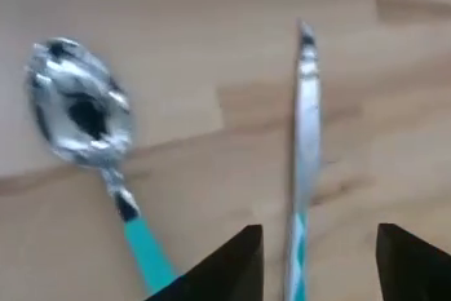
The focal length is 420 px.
Seen from the camera, in which direction would pushing the spoon @ (x=82, y=114) sideways first bring it nearer to the knife @ (x=304, y=140): right or left?
Right
If this photo were flipped vertically, would the spoon @ (x=82, y=114) appear on the right or left side of the gripper?
Left
